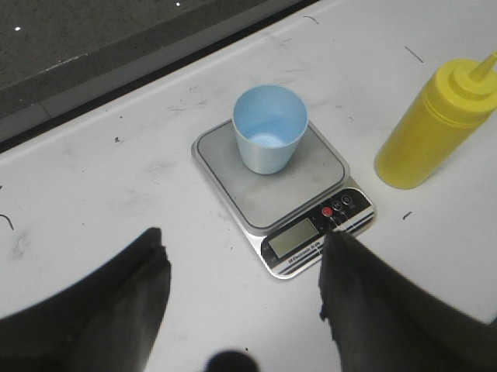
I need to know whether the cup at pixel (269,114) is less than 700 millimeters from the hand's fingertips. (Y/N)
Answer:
Y
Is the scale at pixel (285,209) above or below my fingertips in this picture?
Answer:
Above
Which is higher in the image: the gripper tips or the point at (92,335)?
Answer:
The gripper tips
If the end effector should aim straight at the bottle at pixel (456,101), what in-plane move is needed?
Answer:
Right 183 millimeters and up 11 millimeters
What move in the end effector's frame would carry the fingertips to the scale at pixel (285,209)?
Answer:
Right 44 millimeters, down 115 millimeters and forward 279 millimeters
